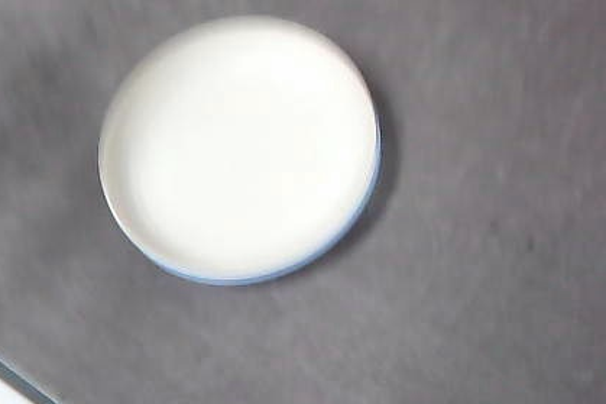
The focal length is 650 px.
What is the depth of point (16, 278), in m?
0.51
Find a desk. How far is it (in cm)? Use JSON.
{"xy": [512, 290], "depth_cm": 41.1}
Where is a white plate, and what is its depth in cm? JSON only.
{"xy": [239, 145], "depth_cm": 49.5}
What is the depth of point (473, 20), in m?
0.50
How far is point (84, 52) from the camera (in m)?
0.59
